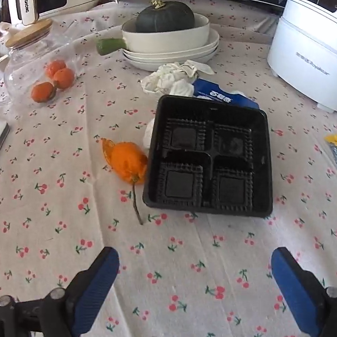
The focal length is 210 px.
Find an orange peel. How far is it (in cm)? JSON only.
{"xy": [127, 162], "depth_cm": 19.1}
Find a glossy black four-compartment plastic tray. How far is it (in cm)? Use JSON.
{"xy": [208, 157], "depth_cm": 19.2}
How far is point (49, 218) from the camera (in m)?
0.18
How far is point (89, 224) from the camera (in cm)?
18.1
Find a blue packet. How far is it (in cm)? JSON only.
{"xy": [220, 94], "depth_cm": 24.0}
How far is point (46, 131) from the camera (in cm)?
22.5
